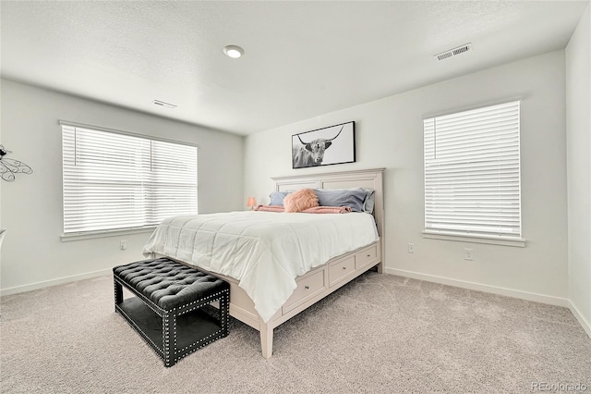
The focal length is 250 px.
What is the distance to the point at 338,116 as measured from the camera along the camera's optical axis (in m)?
3.99

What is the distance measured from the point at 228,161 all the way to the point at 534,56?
15.4ft

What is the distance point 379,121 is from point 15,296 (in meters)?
4.85

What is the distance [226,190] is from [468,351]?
4509 mm

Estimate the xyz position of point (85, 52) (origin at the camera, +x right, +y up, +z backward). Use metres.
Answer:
(-1.92, 1.32, -2.30)

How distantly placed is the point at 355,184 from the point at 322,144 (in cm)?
92

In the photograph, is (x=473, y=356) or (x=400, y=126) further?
(x=400, y=126)

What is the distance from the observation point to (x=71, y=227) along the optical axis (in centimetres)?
328

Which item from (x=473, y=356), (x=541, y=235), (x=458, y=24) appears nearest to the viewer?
(x=473, y=356)

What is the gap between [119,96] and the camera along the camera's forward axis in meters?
3.29

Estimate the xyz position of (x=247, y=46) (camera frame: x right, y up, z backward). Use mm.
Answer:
(-428, 1349, -2260)

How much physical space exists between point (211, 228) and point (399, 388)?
176cm

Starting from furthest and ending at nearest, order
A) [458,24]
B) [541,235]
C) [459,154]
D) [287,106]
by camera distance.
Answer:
1. [287,106]
2. [459,154]
3. [541,235]
4. [458,24]

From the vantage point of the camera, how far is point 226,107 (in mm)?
3752

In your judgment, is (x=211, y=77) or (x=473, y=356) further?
(x=211, y=77)

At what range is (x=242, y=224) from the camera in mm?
2188

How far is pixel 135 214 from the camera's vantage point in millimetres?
3885

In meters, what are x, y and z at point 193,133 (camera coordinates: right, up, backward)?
(-1.87, 1.16, -4.61)

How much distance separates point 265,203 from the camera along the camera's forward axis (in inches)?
203

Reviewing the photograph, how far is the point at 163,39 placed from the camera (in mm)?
2141

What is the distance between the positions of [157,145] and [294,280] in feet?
11.7

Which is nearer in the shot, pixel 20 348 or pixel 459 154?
pixel 20 348

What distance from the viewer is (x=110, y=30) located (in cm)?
202
